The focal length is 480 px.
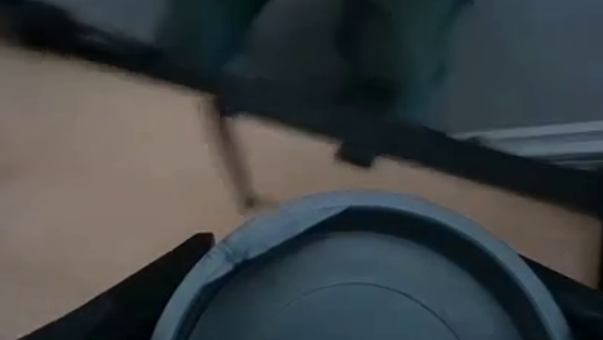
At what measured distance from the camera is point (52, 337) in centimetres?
6.1

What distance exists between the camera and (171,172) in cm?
31.3

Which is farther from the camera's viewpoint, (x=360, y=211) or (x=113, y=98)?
(x=113, y=98)

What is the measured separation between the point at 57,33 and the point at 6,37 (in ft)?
0.143

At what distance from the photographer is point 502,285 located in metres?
0.073

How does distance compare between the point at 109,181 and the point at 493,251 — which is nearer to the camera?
the point at 493,251

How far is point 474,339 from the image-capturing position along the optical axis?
0.232ft

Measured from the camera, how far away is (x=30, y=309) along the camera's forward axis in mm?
286

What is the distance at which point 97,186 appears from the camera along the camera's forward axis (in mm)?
310

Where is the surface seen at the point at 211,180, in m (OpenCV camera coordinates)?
(-0.058, 0.007, 0.312)

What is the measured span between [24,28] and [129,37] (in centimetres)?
6.7

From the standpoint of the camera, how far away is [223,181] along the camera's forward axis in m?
0.312

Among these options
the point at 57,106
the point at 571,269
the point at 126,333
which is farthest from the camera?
the point at 57,106

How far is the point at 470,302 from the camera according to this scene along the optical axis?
72 mm

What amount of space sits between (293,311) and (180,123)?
27.1 cm

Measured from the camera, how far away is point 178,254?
0.091m

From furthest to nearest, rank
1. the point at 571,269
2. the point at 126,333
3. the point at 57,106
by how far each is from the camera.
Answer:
the point at 57,106, the point at 571,269, the point at 126,333

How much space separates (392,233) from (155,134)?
0.273 m

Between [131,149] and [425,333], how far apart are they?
283 millimetres

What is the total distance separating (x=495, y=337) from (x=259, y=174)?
0.819 ft

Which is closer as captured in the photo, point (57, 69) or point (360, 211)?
point (360, 211)

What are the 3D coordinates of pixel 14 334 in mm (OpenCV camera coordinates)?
(-169, 97, 281)

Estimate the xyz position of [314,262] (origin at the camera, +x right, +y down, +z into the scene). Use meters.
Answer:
(0.002, 0.014, 0.073)
